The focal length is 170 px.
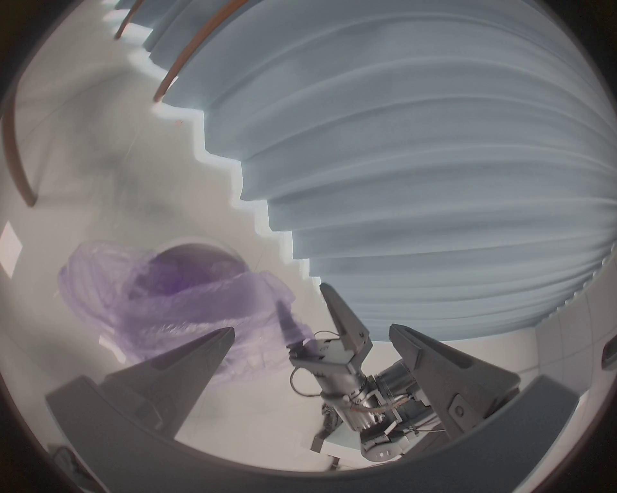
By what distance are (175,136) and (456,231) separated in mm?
968

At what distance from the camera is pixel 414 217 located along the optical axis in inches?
20.99

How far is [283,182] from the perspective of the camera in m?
0.463

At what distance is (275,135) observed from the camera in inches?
16.15

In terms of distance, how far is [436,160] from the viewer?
355mm

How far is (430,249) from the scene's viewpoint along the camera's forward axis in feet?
1.763

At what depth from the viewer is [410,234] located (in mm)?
560

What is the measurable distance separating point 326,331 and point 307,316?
1.180ft

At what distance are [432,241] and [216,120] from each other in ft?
2.678

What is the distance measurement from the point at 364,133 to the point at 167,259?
0.462 m

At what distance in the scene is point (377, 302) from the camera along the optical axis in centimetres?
101.7

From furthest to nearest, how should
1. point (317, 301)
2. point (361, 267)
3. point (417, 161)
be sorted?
point (317, 301)
point (361, 267)
point (417, 161)

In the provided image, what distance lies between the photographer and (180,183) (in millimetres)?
375

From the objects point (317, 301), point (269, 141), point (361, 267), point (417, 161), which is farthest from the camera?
point (317, 301)

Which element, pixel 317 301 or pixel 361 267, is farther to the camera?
pixel 317 301

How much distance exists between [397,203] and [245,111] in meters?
0.483

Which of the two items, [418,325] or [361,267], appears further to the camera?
[418,325]

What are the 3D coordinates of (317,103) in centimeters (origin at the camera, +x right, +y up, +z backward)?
(2.1, 32.2, -30.0)

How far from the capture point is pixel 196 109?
366 millimetres

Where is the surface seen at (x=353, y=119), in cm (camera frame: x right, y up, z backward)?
(11.1, 31.9, -34.6)

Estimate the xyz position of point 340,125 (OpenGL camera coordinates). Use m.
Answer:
(0.081, 0.313, -0.363)

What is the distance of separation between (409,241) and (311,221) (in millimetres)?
376

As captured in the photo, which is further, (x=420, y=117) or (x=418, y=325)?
(x=418, y=325)
